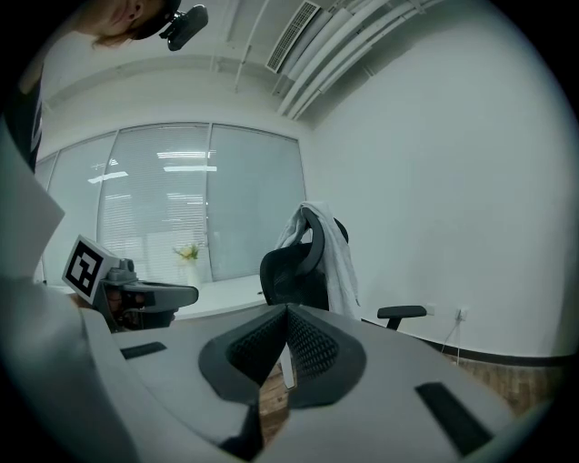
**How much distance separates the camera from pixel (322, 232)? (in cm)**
Depth: 29.8 centimetres.

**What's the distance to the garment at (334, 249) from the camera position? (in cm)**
Roughly 31.5 centimetres.

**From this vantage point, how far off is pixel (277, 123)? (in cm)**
It's 158.7 centimetres away.

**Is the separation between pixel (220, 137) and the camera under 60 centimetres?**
No.

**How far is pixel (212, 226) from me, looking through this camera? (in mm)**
The depth is 1120 millimetres.

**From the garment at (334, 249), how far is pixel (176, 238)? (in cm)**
About 124.5 centimetres apart.

